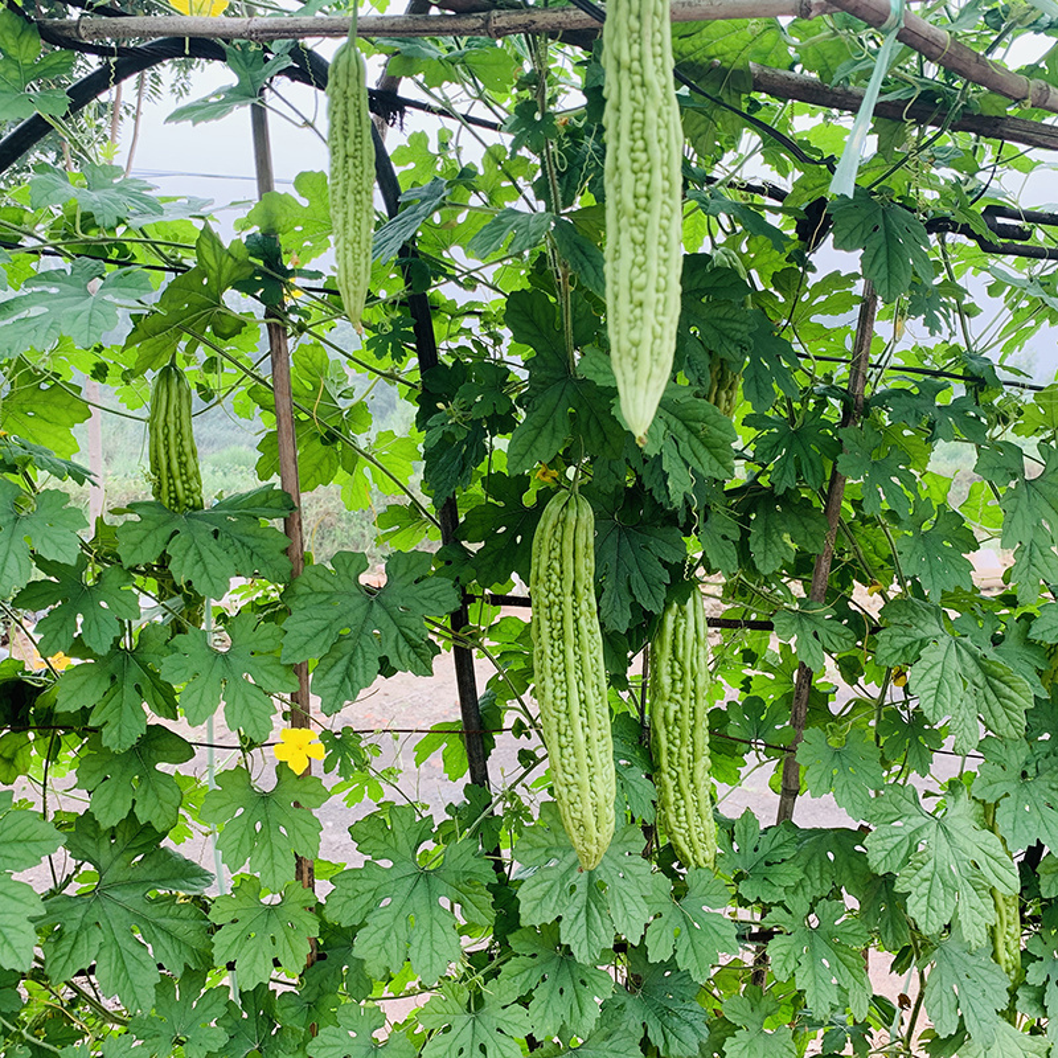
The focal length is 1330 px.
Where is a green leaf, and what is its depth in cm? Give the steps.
Pixel: (126, 913)
Endpoints: (121, 1000), (134, 821)
Apparent span = √((134 − 121)² + (1000 − 821)²) = 179 px
Real span ≈ 15.7 cm
Distance from the camera = focal length × real span ÷ apparent span = 1330 × 15.7 ÷ 179 = 116.7 cm
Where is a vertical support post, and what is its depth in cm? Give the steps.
Pixel: (283, 433)
Endpoints: (263, 109), (310, 882)
Apparent span = √((310 − 263)² + (882 − 109)²) = 774 px
Real span ≈ 69.9 cm
Distance from the camera = focal length × real span ÷ apparent span = 1330 × 69.9 ÷ 774 = 120.1 cm
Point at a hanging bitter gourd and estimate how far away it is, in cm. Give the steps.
Pixel: (571, 675)
Endpoints: (558, 495), (590, 868)
Apparent span = √((590 − 558)² + (868 − 495)²) = 374 px
Real span ≈ 30.1 cm
Distance from the camera = focal length × real span ÷ apparent span = 1330 × 30.1 ÷ 374 = 107.0 cm
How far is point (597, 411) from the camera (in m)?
1.08
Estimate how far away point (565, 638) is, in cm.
106.6
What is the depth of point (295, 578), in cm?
119.6
